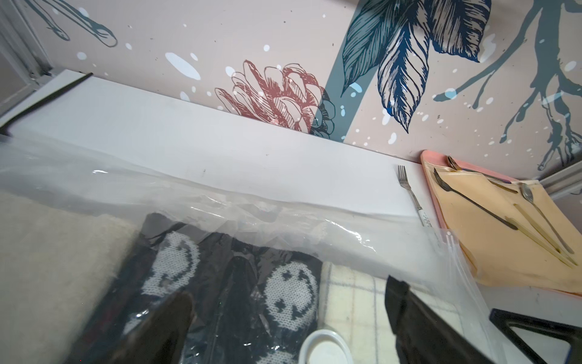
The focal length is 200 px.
What's the depth of the tray near x=433, y=192 in this frame? No need to be exact. Answer: Maybe 42 cm.
Length of the straight line joining the spot at x=375, y=85 and the tray near x=433, y=192? No need to be exact. Answer: I'd say 24 cm.
In three-dimensional space, how far apart are the spot at x=52, y=170 and the spot at x=247, y=118? No need to be exact. Answer: I get 30 cm.
Checking: how far is the spot at x=87, y=261 from my camera right now? No need to be exact. Answer: Maybe 19 cm.
What depth does the camera see the spot at x=193, y=180 at? No need to be exact. Answer: I'd say 32 cm.
Say whether the spot at x=52, y=170 is located less than 20 cm from the camera that shot this. Write 1 for yes and 0 for no. Answer: 0
Report the depth value at the spot at x=411, y=293. No need to be exact. Answer: Maybe 8 cm.
